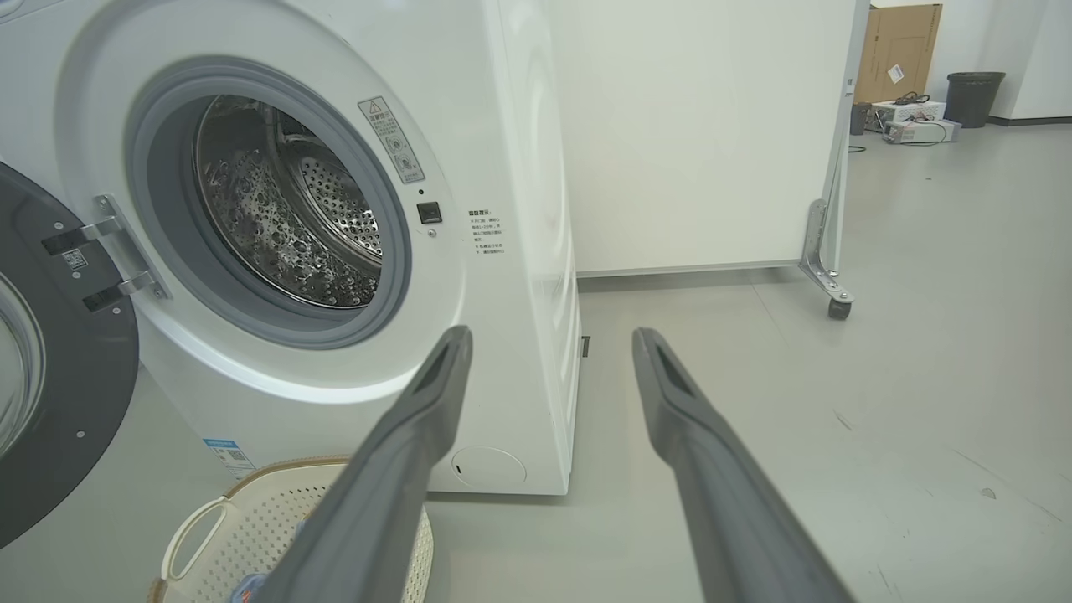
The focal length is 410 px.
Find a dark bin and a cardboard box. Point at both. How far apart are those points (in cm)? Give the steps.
Dark bin: at (972, 95), depth ~ 199.6 cm
Cardboard box: at (904, 38), depth ~ 213.3 cm
Gap across the image ~ 44.3 cm
Depth gap = 213.3 - 199.6 = 13.7 cm
Distance = sqrt(gap across the image**2 + depth gap**2) = sqrt(44.3**2 + 13.7**2) = 46.4 cm
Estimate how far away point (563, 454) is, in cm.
56.8
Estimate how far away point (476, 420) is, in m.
0.525
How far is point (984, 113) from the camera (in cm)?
203.9
